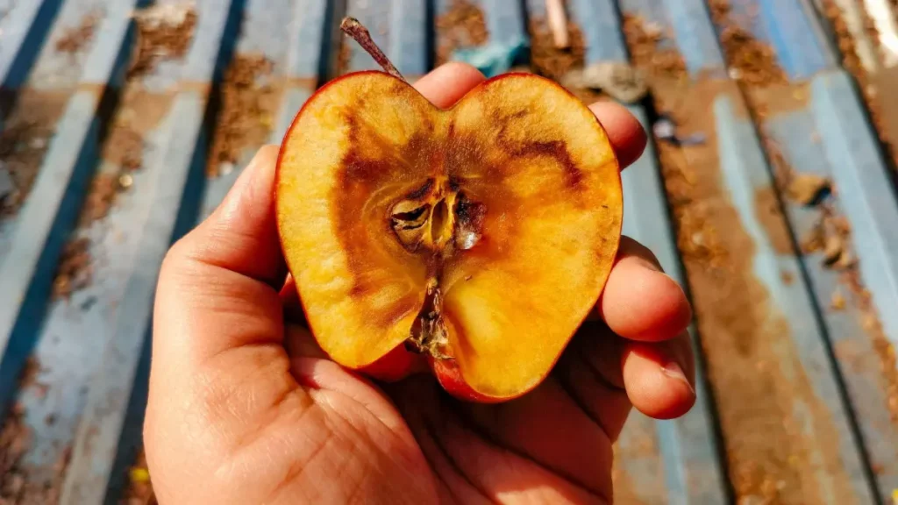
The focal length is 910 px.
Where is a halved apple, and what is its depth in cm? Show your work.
Pixel: (449, 227)
Endpoints: (276, 192), (613, 257)
Size in pixels = √((613 - 276)² + (257 - 192)²) = 343 px
Actual size ≈ 7.0 cm
Distance from the camera = focal length · actual size / size in pixels = 910 · 7.0 / 343 = 18.6 cm
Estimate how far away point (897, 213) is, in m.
0.278
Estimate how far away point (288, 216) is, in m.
0.183
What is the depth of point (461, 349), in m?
0.184
